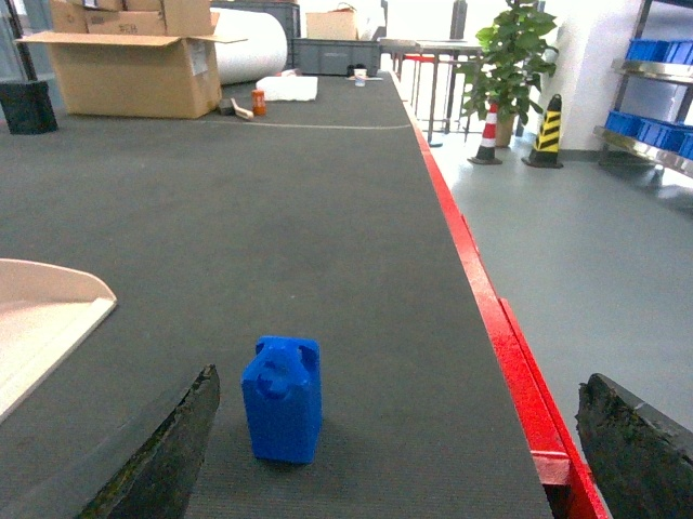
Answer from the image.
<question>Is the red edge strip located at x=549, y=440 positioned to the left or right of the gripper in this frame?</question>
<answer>Right</answer>
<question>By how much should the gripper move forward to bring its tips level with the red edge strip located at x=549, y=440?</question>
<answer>15.1cm</answer>
